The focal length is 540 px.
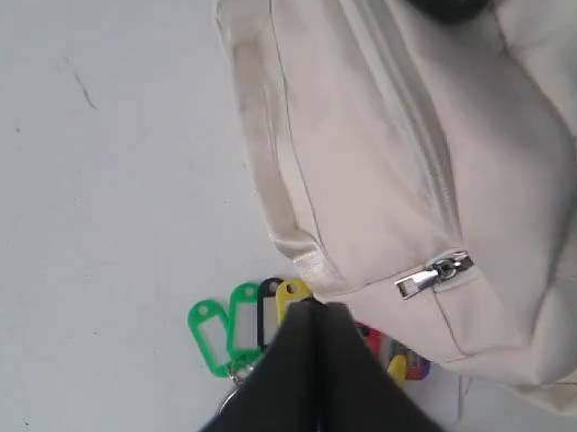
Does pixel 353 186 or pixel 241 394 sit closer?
pixel 241 394

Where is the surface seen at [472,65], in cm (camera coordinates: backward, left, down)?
(-17.3, -6.0, -4.9)

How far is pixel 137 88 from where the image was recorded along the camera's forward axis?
374 millimetres

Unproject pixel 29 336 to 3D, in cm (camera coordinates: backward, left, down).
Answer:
(-34.2, 15.8, 7.3)

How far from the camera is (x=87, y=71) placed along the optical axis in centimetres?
37.7

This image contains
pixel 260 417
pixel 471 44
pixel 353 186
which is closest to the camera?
pixel 260 417

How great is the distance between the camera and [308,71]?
0.320 metres

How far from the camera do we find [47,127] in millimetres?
370

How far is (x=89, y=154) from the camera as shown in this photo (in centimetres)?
36.5

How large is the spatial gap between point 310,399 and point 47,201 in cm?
32.1

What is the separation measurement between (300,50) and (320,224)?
0.355ft

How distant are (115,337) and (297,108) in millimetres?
179

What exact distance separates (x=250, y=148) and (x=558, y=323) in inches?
7.75

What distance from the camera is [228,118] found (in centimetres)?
36.9

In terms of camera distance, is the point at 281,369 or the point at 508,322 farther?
the point at 508,322

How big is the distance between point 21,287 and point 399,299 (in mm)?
234

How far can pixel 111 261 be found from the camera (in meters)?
0.350

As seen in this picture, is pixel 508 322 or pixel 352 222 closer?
pixel 508 322

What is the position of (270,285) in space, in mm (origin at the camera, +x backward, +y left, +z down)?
(-341, 11, 44)

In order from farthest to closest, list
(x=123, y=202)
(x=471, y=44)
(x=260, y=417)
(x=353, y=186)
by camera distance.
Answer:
(x=123, y=202) > (x=353, y=186) > (x=471, y=44) > (x=260, y=417)

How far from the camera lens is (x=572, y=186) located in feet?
0.504

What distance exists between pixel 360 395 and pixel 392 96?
0.395 feet

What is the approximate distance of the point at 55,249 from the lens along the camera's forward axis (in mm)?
353
